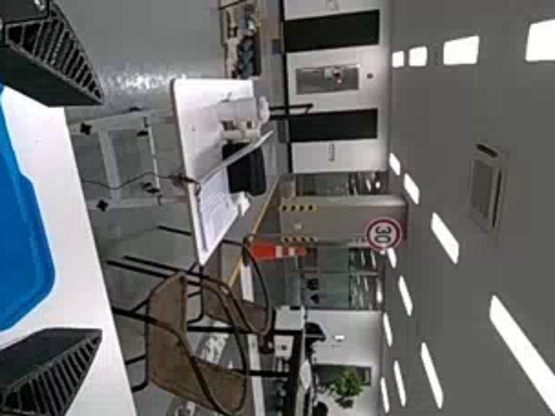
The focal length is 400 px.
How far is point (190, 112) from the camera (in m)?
1.254
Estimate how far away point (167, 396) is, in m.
2.752
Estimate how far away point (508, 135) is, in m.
3.583
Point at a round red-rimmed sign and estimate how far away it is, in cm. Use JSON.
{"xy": [384, 228], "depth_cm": 501.5}
